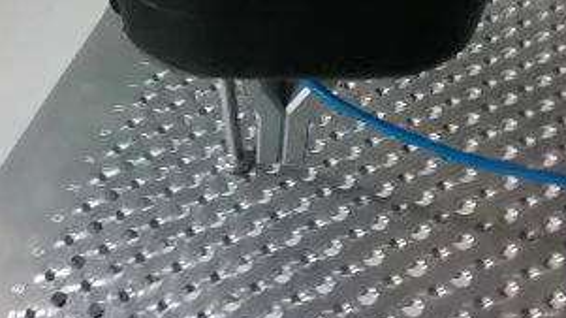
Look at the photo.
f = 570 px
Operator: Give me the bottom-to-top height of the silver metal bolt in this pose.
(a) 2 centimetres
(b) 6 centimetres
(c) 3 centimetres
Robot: (b) 6 centimetres
